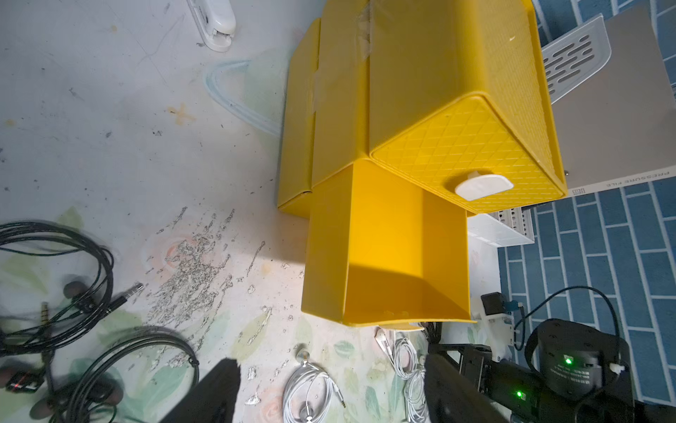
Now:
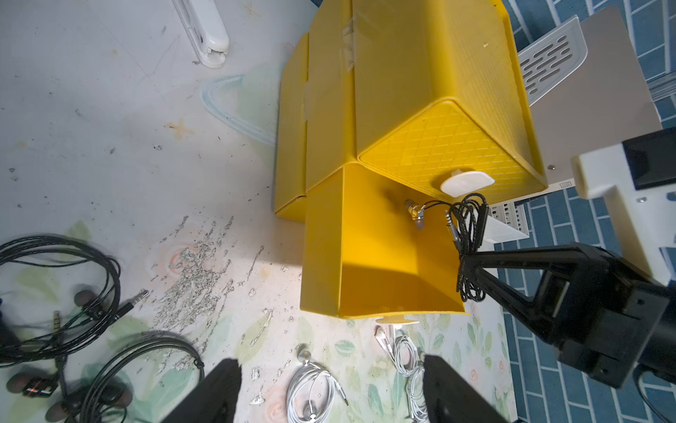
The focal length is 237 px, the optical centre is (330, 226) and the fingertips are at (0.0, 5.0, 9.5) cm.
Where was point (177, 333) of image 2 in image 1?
[171, 329]
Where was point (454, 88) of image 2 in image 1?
[484, 82]
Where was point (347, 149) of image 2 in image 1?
[359, 144]
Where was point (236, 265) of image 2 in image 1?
[236, 261]
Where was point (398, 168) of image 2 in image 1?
[411, 167]
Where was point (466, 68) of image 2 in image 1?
[493, 62]
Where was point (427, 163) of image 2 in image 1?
[443, 163]
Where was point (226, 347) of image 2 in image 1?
[222, 345]
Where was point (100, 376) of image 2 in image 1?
[90, 372]
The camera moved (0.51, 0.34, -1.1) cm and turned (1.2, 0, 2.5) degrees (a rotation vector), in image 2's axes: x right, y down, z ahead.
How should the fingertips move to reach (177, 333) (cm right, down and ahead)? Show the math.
In image 1: (171, 329)
Lens distortion: small
Corrected for the turn = (171, 329) rotated by (-1.2, 0, -2.5) degrees = (174, 342)
Shift in y = 342 - 333 = 9 px, too small to triangulate
Depth by eye ≈ 21.8 cm
Right of the camera ≈ -14.1 cm
Down from the camera ≈ 9.2 cm
Offset = (right, down, depth) - fingertips = (-14.1, 9.2, 21.8) - (0.0, 5.0, 9.5) = (-14.1, 4.2, 12.3) cm
Is that point where the fingertips would close? no
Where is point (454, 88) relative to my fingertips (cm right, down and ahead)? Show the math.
In image 1: (484, 82)
Lens distortion: small
Corrected for the turn = (484, 82) rotated by (-1.2, 0, -2.5) degrees = (476, 82)
Shift in x = 476 - 454 = 22 px
Pixels from centre = 476 - 330 = 146 px
Depth = (focal length × move right - pixels from centre × move ahead) / shift = (237 × 0.51 - 146 × (-1.1)) / 22 = (120.87 - (-160.6)) / 22 = 281.47 / 22 = 12.8 cm
Right of the camera ≈ 6.7 cm
Down from the camera ≈ -7.0 cm
Offset = (right, down, depth) - fingertips = (6.7, -7.0, 12.8) - (0.0, 5.0, 9.5) = (6.7, -12.0, 3.3) cm
Is that point where the fingertips would close? no
